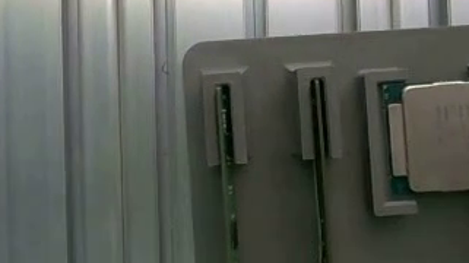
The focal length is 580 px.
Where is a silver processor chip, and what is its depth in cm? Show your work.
Position in the image: (452, 117)
Edge pixels: (448, 82), (457, 190)
Span in the image = √((457 − 448)² + (190 − 82)²) = 108 px
Real span ≈ 4.3 cm
Distance = focal length × real span ÷ span in the image = 580 × 4.3 ÷ 108 = 23.1 cm
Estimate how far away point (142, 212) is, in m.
0.246
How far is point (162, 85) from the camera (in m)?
0.248
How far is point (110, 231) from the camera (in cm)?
24.5
